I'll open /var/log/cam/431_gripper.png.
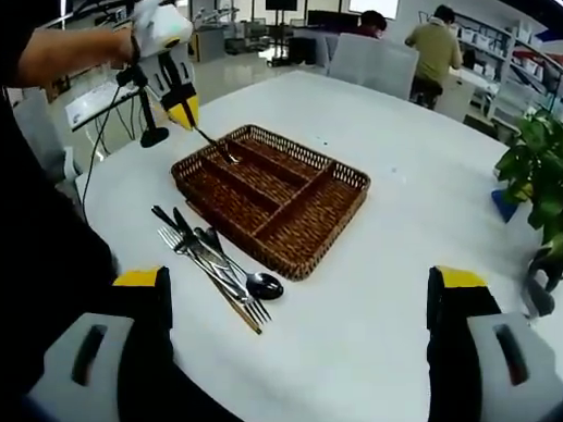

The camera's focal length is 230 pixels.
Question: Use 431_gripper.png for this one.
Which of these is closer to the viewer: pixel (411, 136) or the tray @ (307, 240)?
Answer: the tray @ (307, 240)

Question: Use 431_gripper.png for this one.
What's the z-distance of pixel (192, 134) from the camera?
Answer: about 642 millimeters

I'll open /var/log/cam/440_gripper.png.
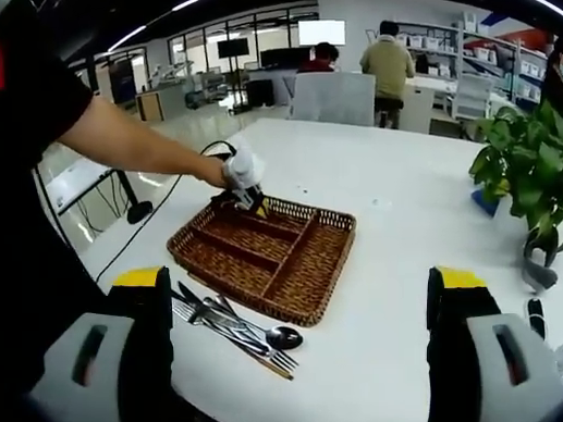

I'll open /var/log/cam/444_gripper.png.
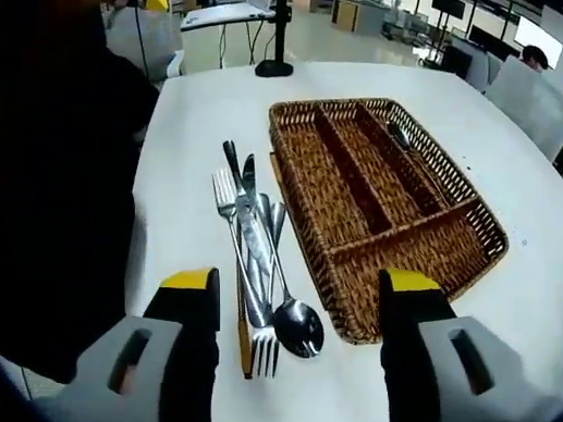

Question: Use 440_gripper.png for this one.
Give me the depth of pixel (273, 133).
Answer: about 1067 millimeters

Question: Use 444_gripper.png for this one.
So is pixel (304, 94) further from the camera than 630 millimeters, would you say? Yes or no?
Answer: no

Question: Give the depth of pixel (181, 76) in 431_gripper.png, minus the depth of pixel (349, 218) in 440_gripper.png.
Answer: -227 millimeters

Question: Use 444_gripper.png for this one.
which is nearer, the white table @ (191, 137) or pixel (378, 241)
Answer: pixel (378, 241)

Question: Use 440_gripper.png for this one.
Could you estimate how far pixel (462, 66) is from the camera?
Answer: about 2989 millimeters

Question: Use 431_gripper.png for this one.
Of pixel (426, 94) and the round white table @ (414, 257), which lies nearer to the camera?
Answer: the round white table @ (414, 257)

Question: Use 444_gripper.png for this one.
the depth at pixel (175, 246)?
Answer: about 259 millimeters

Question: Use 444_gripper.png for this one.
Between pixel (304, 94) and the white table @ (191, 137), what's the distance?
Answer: about 267 millimeters

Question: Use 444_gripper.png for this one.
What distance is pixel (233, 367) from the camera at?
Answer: about 186 millimeters

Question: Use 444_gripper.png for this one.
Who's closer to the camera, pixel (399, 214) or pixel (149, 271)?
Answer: pixel (149, 271)

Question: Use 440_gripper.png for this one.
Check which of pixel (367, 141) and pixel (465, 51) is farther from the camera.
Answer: pixel (465, 51)

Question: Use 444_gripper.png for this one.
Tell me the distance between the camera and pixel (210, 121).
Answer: about 400 millimeters

